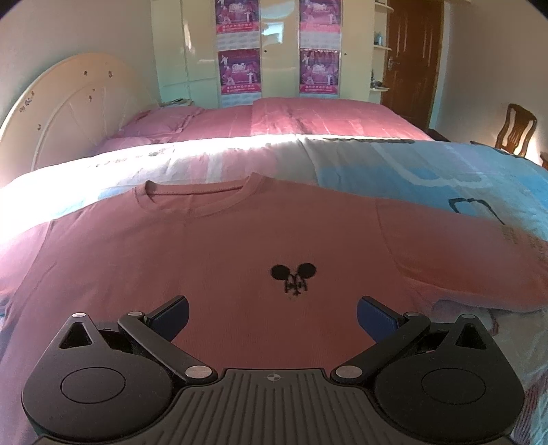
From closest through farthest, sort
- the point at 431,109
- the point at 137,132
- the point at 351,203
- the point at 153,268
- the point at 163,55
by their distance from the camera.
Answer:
the point at 153,268, the point at 351,203, the point at 137,132, the point at 163,55, the point at 431,109

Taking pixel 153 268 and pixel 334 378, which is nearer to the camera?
pixel 334 378

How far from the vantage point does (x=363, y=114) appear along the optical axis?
4.610ft

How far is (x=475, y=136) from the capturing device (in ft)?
6.825

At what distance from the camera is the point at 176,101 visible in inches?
77.93

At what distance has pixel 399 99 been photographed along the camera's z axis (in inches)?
99.74

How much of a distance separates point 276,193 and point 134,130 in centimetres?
140.0

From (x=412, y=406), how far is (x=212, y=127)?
4.911ft

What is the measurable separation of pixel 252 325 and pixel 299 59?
241.9cm

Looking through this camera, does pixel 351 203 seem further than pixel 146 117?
No

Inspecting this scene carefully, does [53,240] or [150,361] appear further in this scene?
[53,240]

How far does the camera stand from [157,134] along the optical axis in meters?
1.266

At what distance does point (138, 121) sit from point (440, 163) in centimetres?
170.8

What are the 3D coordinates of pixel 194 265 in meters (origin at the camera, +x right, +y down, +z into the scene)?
(-0.084, 0.026, 0.262)

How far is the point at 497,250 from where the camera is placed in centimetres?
26.2

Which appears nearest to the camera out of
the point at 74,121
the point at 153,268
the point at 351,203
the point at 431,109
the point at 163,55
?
the point at 153,268

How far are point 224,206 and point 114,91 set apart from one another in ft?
5.044

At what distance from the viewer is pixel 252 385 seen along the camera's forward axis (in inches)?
2.29

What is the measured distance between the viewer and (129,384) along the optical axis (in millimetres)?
51

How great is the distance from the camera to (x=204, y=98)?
6.748 feet

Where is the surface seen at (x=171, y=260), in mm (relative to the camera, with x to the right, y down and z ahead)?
(-113, 22, 266)

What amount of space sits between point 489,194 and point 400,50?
293.2 centimetres

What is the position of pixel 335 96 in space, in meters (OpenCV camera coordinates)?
(0.587, -1.390, 2.174)
